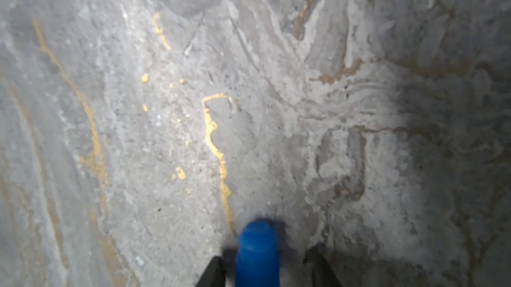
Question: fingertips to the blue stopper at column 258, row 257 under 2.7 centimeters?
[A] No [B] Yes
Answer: B

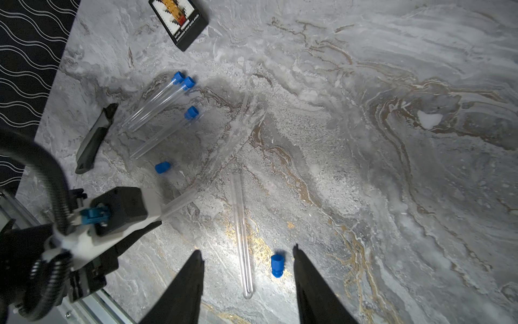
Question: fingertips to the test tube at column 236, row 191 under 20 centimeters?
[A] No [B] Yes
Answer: B

